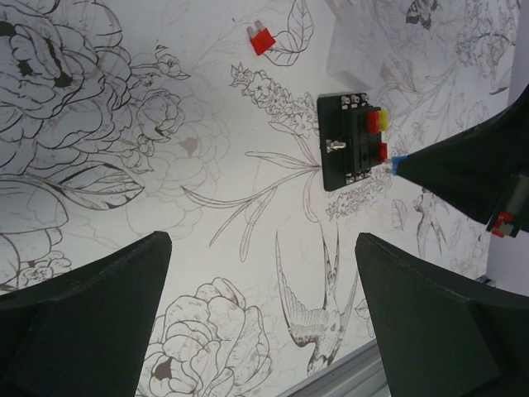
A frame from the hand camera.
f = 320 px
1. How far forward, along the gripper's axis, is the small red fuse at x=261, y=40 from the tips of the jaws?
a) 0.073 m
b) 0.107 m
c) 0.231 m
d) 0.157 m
d
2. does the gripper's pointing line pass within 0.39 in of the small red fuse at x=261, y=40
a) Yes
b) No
b
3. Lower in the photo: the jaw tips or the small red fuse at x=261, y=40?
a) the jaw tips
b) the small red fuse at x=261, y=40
a
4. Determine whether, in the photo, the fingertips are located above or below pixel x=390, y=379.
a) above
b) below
a
